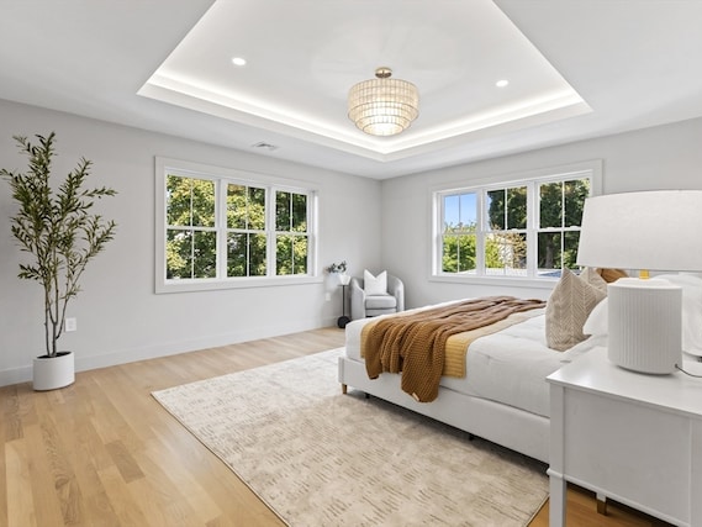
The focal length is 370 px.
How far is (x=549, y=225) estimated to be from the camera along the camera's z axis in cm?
470

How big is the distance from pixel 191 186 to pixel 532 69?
381 centimetres

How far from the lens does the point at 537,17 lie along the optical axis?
2.13 meters

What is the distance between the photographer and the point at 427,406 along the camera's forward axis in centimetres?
242

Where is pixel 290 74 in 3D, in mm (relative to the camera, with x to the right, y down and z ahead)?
(-522, -1644, 3278)

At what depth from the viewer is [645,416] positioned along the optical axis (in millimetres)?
1073

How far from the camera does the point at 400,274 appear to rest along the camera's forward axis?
20.7 feet

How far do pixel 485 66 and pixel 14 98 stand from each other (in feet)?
13.2

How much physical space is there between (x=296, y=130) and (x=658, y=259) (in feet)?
12.5

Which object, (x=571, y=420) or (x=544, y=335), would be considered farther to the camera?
(x=544, y=335)

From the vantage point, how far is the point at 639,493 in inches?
43.1

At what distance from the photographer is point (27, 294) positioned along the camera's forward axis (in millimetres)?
3463

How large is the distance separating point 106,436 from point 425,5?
3369 mm

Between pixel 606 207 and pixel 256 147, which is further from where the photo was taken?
pixel 256 147

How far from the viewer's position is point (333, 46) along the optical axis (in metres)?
2.80

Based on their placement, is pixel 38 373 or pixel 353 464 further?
pixel 38 373

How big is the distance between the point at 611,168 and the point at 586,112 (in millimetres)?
974

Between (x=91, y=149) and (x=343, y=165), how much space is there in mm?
3050

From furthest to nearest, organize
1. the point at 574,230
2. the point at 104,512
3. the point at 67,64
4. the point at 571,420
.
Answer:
the point at 574,230
the point at 67,64
the point at 104,512
the point at 571,420

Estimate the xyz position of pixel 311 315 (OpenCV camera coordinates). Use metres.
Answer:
(-0.59, 0.78, 5.64)

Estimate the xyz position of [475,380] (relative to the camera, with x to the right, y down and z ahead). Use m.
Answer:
(0.73, 0.69, 2.17)

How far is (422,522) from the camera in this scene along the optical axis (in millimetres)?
1596

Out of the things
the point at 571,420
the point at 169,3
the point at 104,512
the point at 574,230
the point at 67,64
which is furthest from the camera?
the point at 574,230
